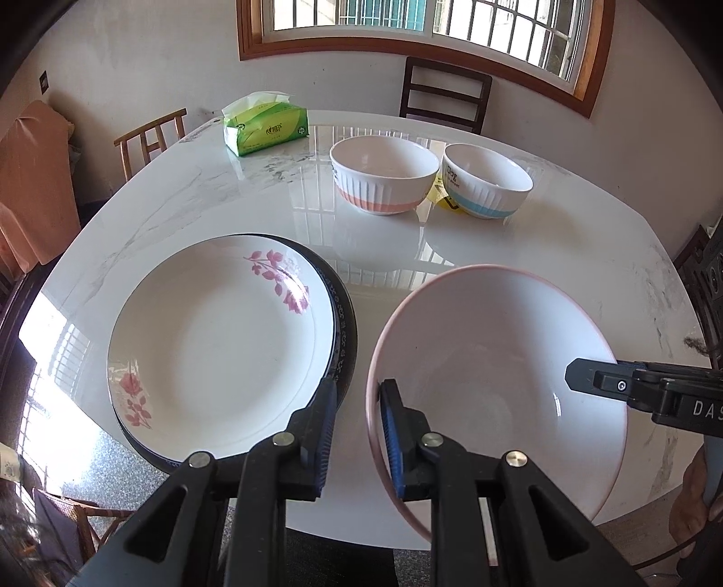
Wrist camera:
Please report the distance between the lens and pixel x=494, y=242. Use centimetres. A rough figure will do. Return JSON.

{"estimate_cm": 27}

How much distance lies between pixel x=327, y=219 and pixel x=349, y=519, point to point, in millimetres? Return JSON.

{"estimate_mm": 259}

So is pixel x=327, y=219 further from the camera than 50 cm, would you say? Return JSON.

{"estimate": false}

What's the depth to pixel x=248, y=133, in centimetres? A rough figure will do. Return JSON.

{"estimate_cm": 33}

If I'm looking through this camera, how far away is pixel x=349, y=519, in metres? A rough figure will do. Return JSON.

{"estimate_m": 0.13}

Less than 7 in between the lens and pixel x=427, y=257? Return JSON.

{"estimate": false}

